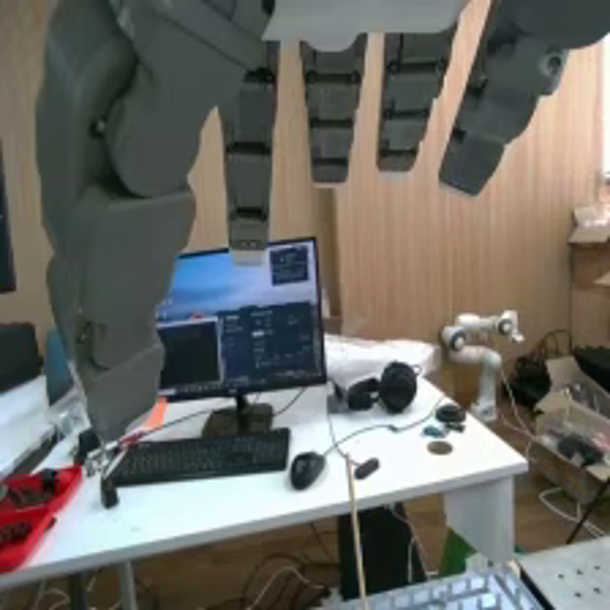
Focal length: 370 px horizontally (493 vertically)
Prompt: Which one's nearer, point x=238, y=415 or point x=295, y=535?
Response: point x=238, y=415

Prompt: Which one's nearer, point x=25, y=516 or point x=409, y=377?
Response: point x=25, y=516

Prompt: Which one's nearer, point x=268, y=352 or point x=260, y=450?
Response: point x=260, y=450

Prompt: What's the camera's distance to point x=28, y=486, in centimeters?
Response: 88.2

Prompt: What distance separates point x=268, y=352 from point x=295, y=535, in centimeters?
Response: 110.7

